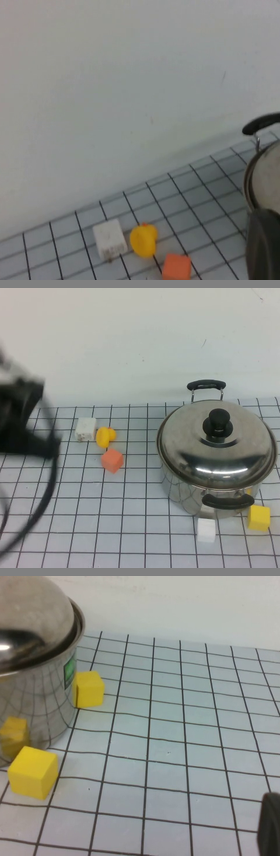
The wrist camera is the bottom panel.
Prompt: is the pot seen at column 14, row 709 more distant from the lens than pixel column 107, row 587
True or false?
Response: false

Prompt: From where the camera stands, is pixel column 232, row 657 or pixel column 60, row 795 closer? Reply in plain English.
Response: Checking pixel column 232, row 657 against pixel column 60, row 795, the one with less depth is pixel column 60, row 795.

Prompt: From this vantage point, how far off is pixel column 272, row 616? Round it. Reply in plain English.
Response: Pixel column 272, row 616 sits 0.69m from the camera.

Prompt: Say the depth of pixel column 277, row 607. Round it. Reply in plain English.
Response: As far as I can tell, pixel column 277, row 607 is 0.68m from the camera.

Prompt: What distance is pixel column 22, row 722 from the camera at? Round it. Reply in plain English.
Response: From the lens, pixel column 22, row 722 is about 0.38m away.

Prompt: the depth at pixel column 62, row 677? Round it. Reply in plain English.
Response: The camera's distance to pixel column 62, row 677 comes out to 0.40m.

Prompt: How far apart, point to point, are the pot seen at column 14, row 709 and pixel column 272, row 616? Round it. Reply in plain English.
Response: The estimated distance from pixel column 272, row 616 to the pot seen at column 14, row 709 is 0.54m.

